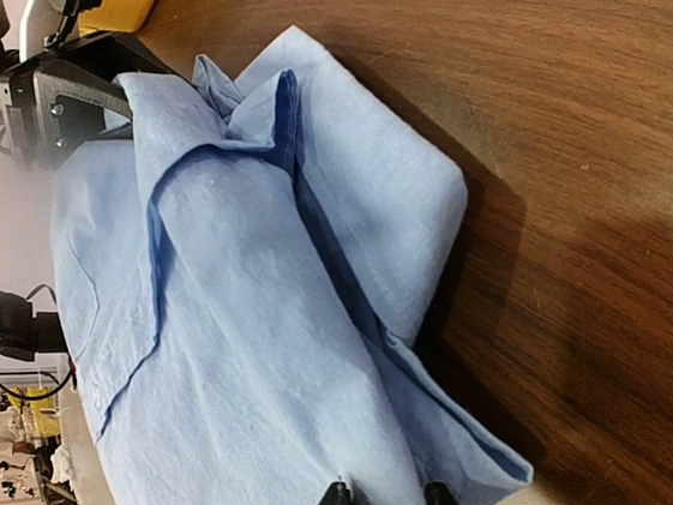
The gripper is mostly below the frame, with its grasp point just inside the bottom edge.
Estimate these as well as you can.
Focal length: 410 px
fingertips to the blue cloth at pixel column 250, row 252 (centimetres): 7.7
